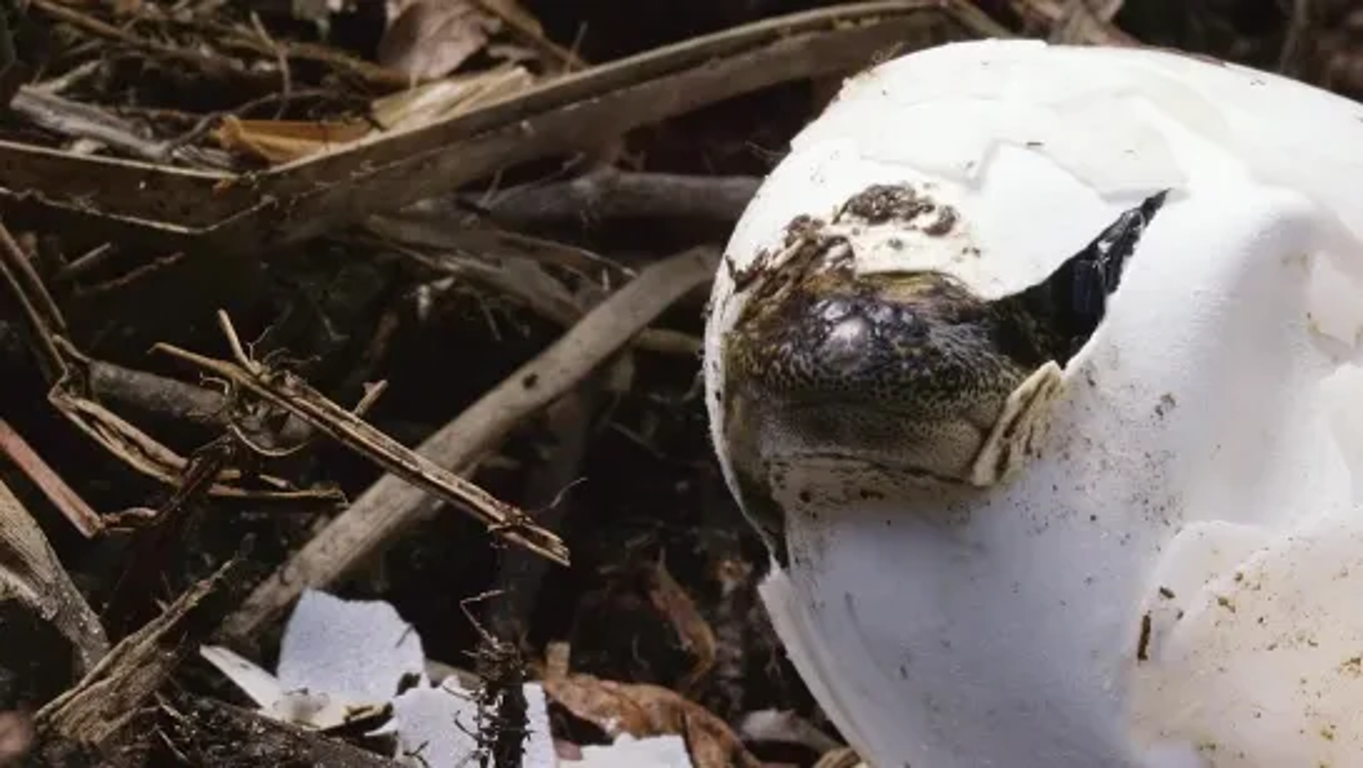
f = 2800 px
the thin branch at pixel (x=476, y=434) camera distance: 19.6 centimeters.
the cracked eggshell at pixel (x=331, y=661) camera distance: 18.5 centimeters.
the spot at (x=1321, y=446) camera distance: 14.9 centimeters.
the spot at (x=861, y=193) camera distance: 15.0 centimeters.
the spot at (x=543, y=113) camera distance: 20.4 centimeters.
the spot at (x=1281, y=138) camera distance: 15.5 centimeters.
